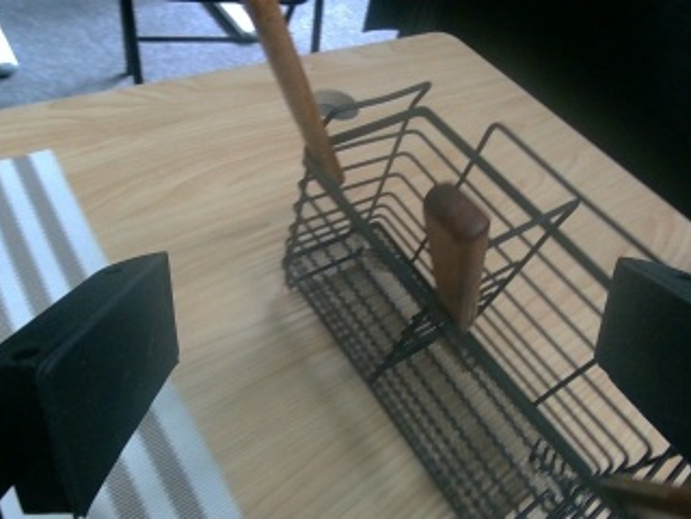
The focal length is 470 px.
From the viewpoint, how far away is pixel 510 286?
14.62 inches

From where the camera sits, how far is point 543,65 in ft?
4.455

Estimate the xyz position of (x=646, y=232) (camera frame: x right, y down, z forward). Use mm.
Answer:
(291, -26, 452)

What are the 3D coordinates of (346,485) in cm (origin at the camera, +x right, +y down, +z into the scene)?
(0.0, 12.2, 25.2)

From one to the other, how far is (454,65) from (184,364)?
47.0 cm

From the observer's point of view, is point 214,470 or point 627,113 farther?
point 627,113

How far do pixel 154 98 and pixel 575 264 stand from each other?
1.294ft

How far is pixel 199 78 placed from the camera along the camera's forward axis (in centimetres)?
43.9

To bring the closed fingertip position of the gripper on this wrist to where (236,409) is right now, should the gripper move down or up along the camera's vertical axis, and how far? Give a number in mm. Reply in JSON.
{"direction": "down", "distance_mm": 77}

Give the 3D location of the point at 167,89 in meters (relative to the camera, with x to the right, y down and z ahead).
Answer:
(-0.160, -0.152, 0.419)

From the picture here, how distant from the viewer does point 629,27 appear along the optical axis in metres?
1.148

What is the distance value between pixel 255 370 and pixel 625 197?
41.4 centimetres

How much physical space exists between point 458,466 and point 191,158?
294 mm

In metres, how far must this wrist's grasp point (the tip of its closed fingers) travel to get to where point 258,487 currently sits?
0.178

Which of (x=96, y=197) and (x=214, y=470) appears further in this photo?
(x=96, y=197)

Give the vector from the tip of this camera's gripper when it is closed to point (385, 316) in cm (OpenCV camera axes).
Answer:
(1.8, 3.2, 20.8)

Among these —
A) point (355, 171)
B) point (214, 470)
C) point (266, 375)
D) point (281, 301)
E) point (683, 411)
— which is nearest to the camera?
point (683, 411)

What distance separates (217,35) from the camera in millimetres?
1581

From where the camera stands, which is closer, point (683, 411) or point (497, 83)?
point (683, 411)

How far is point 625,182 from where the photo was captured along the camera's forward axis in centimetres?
49.4

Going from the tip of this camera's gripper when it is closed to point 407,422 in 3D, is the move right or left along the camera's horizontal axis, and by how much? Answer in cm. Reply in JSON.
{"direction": "right", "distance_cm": 2.7}

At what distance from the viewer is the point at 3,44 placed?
4.136ft

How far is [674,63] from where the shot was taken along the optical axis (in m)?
1.095

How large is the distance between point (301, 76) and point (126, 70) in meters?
1.434

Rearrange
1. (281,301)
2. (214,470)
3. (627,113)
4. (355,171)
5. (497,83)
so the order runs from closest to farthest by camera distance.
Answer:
(214,470), (281,301), (355,171), (497,83), (627,113)

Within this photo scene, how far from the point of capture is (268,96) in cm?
44.6

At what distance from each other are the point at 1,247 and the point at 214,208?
136 millimetres
